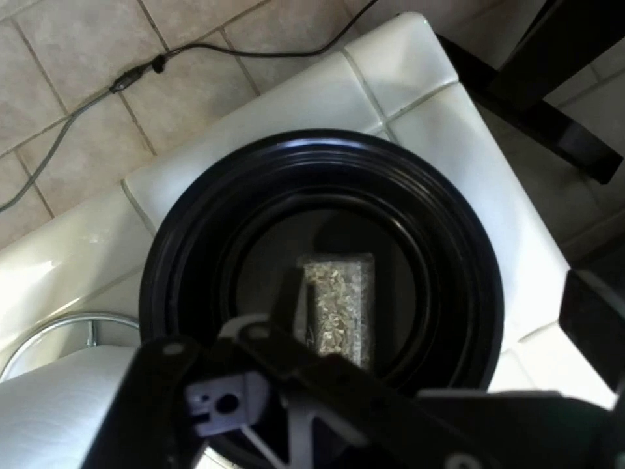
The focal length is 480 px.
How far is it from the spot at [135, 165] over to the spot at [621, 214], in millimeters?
1224 mm
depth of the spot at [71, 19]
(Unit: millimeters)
1266 mm
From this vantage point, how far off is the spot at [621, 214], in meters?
1.136 m
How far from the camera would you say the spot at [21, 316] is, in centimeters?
30.1 cm
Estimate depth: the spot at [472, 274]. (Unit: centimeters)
23.8 cm
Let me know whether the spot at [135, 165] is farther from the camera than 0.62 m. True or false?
true
